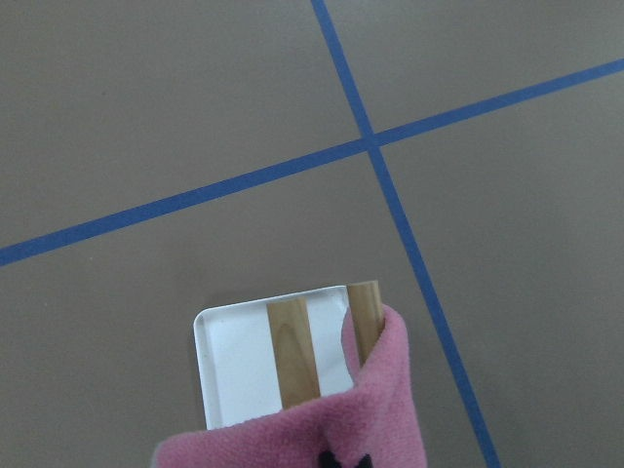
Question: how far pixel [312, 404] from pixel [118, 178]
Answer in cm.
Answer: 22.2

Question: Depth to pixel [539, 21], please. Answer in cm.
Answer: 37.9

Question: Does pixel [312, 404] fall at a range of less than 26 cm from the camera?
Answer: Yep

